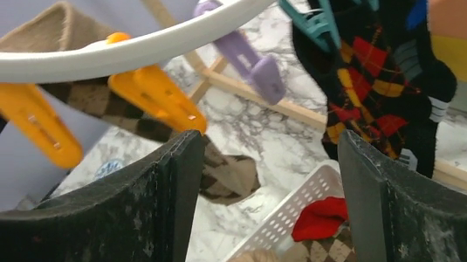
Please state how far the white basket @ (323, 182) has to travel left/right, up/down and forward/back, in directions relative to the camera, to get to the orange clip @ (146, 86). Report lengths in centimetres. -> 12.8 cm left / 13.2 cm up / 31.8 cm back
Is the sock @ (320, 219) to the left or right of the orange clip in the image? -> right
compared to the sock, is the orange clip closer to or farther from the camera? -> closer
